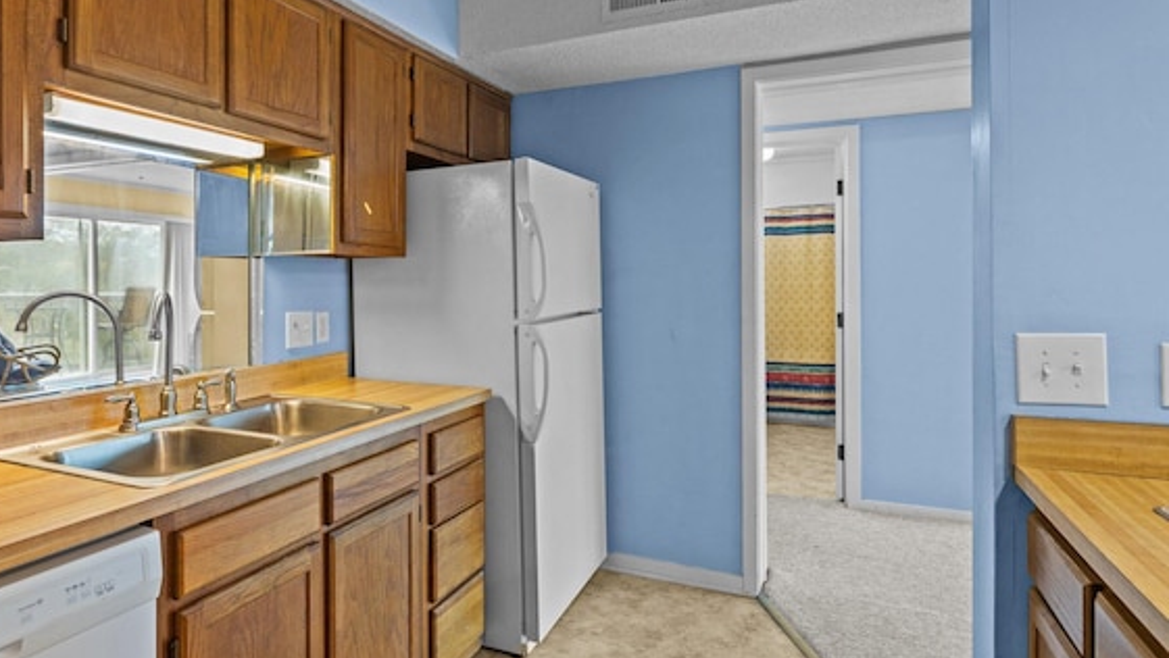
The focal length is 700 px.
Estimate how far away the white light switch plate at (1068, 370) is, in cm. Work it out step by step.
Endpoints: (1015, 370), (1108, 370)
Physical size ≈ 16.8 cm
Size in pixels = 1108 − 1015 = 93 px
Distance = focal length × physical size ÷ size in pixels = 700 × 16.8 ÷ 93 = 126.5 cm
